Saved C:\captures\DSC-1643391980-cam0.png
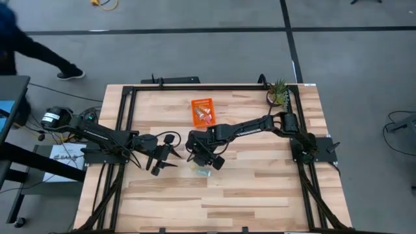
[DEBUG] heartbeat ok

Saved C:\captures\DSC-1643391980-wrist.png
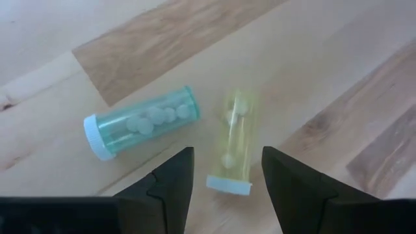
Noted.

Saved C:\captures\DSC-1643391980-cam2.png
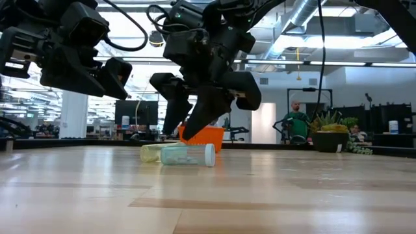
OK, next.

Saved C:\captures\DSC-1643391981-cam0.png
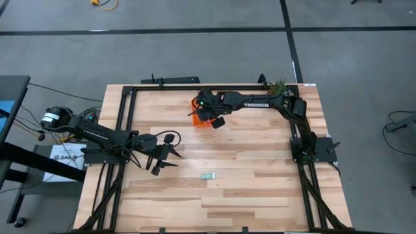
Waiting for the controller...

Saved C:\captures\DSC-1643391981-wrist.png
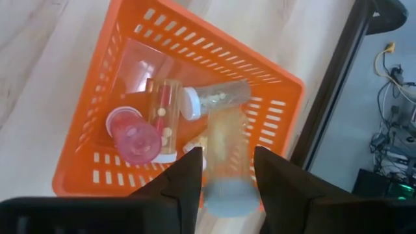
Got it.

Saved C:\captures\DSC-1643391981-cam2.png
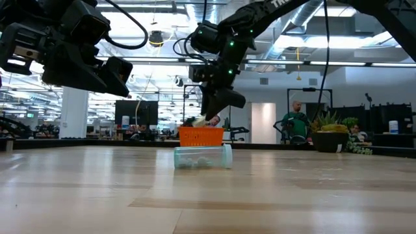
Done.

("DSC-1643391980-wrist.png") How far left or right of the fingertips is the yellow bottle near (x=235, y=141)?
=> 8 mm to the right
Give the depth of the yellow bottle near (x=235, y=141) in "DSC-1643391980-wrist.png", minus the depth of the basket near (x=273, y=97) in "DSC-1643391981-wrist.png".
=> -39 mm
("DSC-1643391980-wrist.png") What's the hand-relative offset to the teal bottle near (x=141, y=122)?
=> 50 mm to the left / 9 mm up / 20 mm forward
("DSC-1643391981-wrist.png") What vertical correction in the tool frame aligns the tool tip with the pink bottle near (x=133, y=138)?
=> 4 mm up
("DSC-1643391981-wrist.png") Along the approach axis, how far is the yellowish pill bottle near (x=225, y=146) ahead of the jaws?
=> 5 mm
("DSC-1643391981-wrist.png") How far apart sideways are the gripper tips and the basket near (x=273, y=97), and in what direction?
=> 46 mm to the right
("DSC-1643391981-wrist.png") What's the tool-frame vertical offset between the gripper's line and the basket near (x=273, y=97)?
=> 7 mm up
